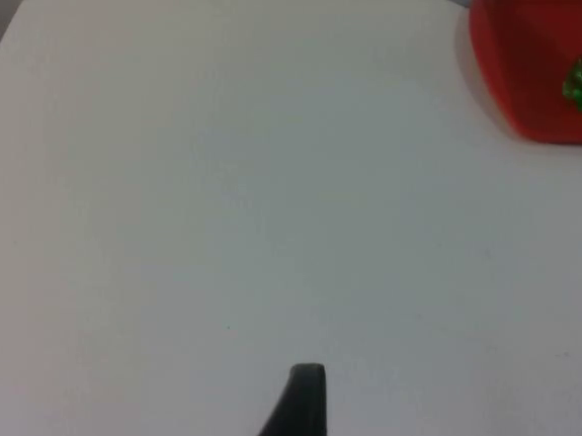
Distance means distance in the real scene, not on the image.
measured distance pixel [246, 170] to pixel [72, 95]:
0.20 m
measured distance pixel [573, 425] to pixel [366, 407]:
0.14 m
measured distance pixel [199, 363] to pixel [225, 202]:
0.15 m
